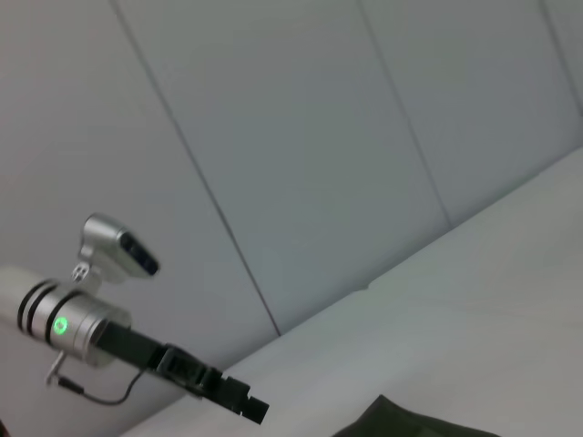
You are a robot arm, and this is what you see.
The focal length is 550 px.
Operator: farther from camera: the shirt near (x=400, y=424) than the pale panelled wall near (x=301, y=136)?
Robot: No
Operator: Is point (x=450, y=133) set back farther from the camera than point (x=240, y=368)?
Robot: Yes
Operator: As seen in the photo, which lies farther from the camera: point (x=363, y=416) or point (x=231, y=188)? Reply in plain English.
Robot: I'd go with point (x=231, y=188).
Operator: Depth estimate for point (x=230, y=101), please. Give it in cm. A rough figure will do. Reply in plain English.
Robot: Estimated at 87 cm.
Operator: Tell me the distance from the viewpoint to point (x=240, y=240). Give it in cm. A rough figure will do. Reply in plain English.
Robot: Approximately 87 cm.
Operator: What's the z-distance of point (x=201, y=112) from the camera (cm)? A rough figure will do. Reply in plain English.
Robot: 85 cm, roughly.
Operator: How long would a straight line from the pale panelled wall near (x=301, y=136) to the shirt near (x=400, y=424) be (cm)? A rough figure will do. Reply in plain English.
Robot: Somewhere around 53 cm.
